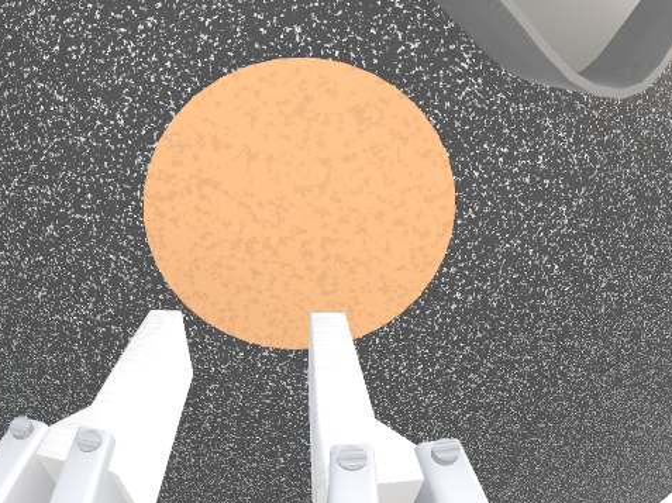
Relative to my gripper, is the coaster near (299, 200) on the left or the right?
Answer:
I'm going with right.
Estimate the straight-line distance from the gripper tips to pixel (272, 279). Round it.
Answer:
Close to 4 cm.
How far is pixel (81, 121) laterally from where the fingertips are? Round it.
Answer:
For pixel (81, 121): 6 cm left.
